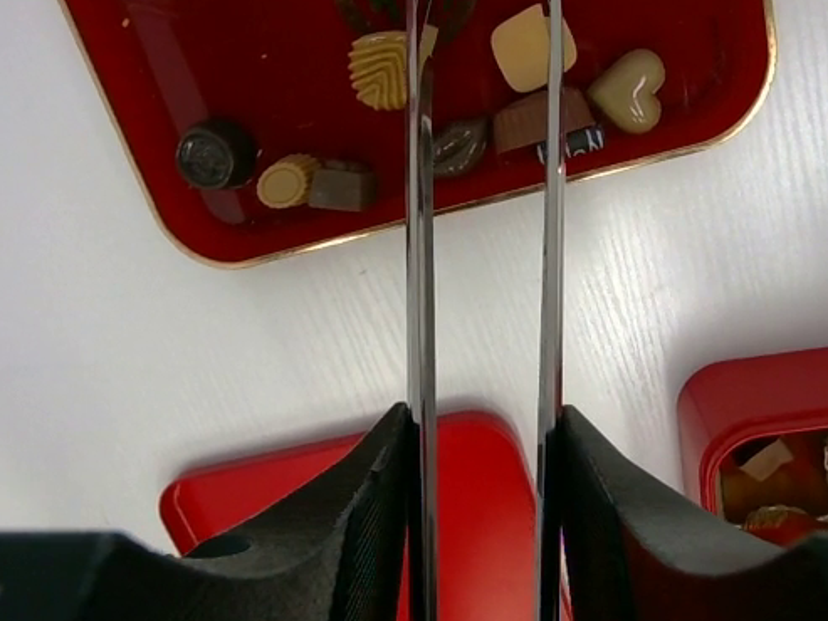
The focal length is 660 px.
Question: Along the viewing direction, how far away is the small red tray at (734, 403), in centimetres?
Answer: About 25.0 centimetres.

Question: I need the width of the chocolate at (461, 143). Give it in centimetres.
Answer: About 2.0 centimetres.

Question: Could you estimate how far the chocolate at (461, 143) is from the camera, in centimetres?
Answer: About 24.7 centimetres.

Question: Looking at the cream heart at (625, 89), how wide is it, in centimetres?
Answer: About 2.6 centimetres.

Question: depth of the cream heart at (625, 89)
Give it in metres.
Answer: About 0.235 metres.

